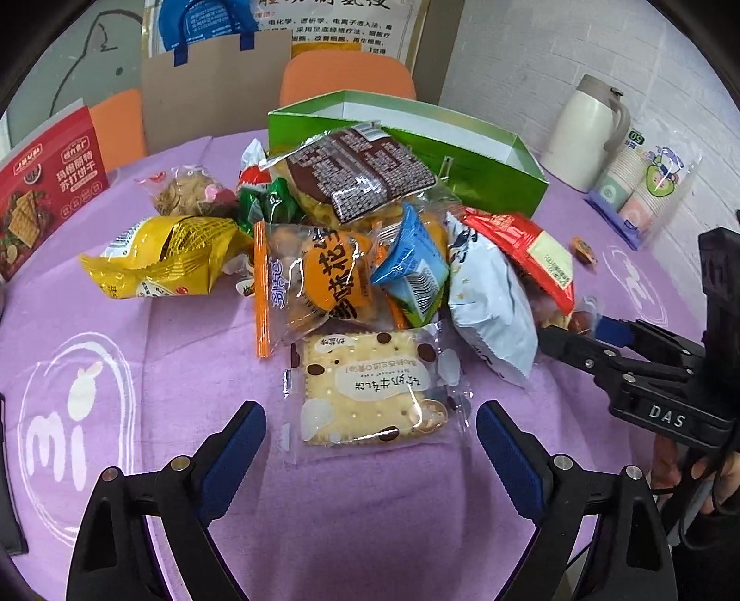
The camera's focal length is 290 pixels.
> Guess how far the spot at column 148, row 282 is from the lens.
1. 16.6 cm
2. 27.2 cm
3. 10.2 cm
3
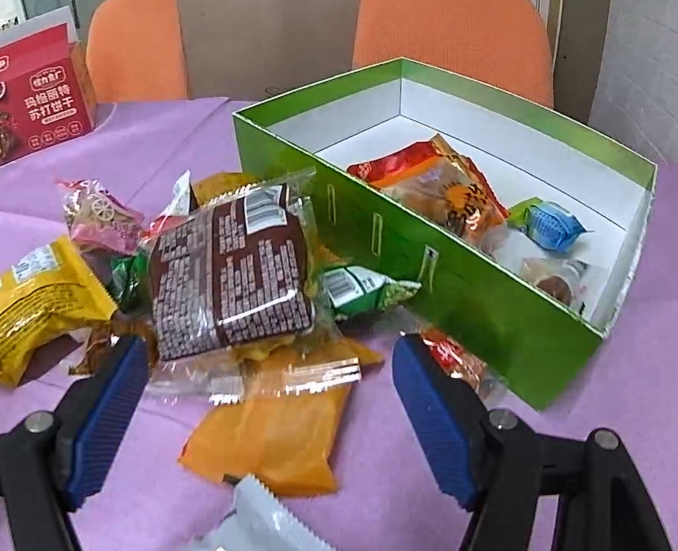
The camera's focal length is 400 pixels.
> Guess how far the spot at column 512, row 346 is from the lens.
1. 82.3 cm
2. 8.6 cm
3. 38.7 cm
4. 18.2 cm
4
